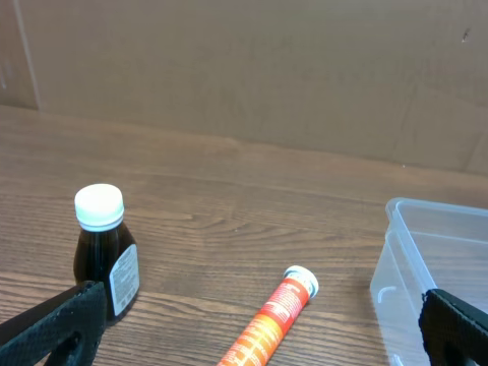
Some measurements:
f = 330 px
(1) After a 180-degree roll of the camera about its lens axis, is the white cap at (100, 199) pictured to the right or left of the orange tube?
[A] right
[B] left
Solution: A
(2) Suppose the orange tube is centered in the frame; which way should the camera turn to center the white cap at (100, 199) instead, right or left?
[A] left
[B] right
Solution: A
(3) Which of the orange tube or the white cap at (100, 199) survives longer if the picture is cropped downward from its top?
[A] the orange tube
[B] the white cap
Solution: A
